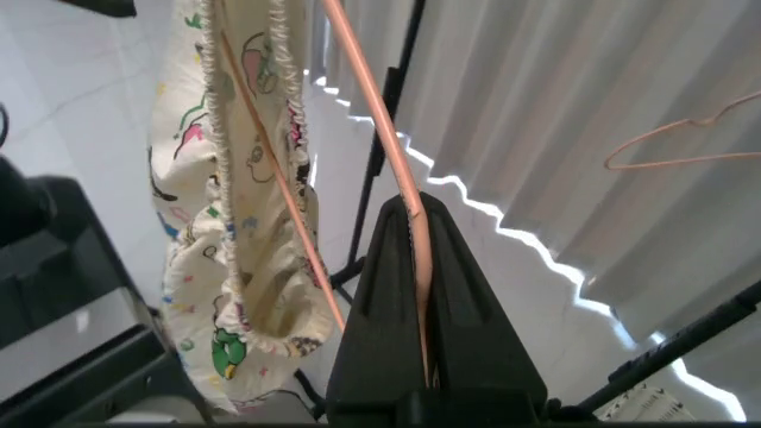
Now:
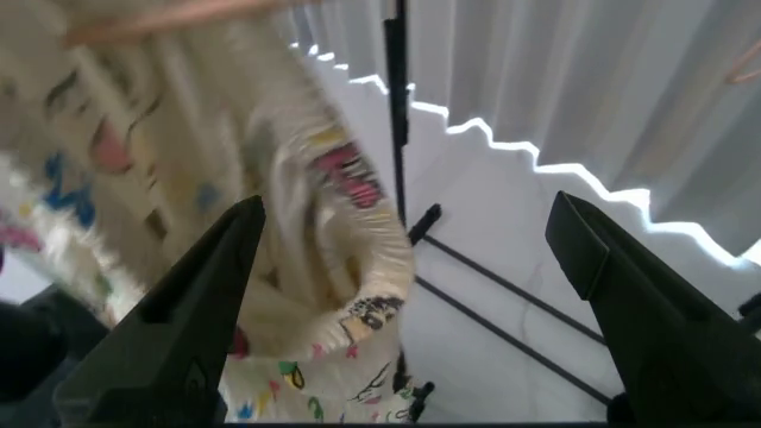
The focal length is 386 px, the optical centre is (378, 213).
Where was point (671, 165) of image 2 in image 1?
[607, 251]
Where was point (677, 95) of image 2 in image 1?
[618, 190]
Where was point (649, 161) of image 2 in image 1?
[590, 243]
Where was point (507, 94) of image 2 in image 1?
[482, 159]
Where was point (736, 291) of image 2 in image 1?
hidden
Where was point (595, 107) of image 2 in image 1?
[553, 187]
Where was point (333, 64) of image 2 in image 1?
[335, 98]
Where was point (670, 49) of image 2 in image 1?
[617, 151]
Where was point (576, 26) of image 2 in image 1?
[548, 115]
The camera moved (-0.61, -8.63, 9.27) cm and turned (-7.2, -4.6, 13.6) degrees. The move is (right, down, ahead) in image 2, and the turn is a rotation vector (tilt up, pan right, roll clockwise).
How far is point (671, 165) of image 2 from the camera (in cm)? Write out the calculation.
In image 1: (607, 251)
Lens distortion: small
Corrected for the turn = (607, 251) rotated by (7.2, 4.6, -13.6) degrees = (649, 142)
Parallax in y = 142 − 165 = -23 px
Pixels from centre = 142 − 213 = -71 px
Depth = (focal length × move down − pixels from centre × move ahead) ÷ parallax = (386 × (-8.63) − (-71) × 9.27) ÷ (-23) = (-3331.18 − (-658.17)) ÷ (-23) = -2673.01 ÷ (-23) = 116.2 cm
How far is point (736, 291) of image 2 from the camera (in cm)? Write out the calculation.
In image 1: hidden, so can't triangulate
Estimated depth ≈ 106.7 cm
